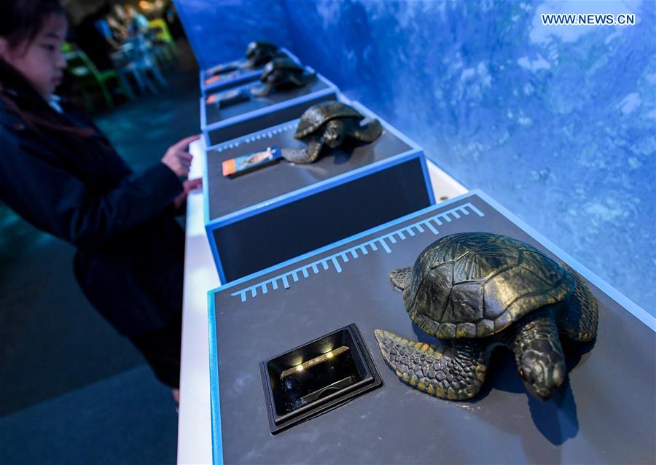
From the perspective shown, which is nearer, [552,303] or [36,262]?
[552,303]

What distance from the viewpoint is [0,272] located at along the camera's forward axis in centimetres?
237

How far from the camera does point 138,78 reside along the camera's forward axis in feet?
18.4

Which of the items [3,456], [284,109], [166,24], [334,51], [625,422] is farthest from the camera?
[166,24]

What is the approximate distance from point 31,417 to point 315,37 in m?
2.12

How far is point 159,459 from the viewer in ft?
3.95

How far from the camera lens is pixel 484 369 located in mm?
466

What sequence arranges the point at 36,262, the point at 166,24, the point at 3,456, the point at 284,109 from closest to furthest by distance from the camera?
1. the point at 3,456
2. the point at 284,109
3. the point at 36,262
4. the point at 166,24

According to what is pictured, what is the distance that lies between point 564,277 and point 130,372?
5.42 ft

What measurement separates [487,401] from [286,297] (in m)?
0.36

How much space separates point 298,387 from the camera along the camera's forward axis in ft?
1.79

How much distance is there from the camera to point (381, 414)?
0.48 meters

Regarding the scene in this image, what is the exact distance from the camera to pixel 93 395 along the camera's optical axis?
57.2 inches

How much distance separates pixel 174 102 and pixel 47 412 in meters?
4.33

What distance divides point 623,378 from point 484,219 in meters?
0.35

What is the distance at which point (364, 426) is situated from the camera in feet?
1.56

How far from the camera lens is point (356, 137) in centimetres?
105

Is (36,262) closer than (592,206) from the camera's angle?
No

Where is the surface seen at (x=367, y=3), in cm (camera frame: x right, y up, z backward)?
(15, 86, -143)

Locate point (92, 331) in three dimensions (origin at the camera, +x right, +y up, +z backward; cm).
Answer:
(-115, -49, -186)

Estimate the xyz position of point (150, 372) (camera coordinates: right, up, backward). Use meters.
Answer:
(-0.73, -0.58, -1.58)

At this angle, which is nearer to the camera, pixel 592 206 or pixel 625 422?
pixel 625 422

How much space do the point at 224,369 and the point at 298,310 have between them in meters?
0.15
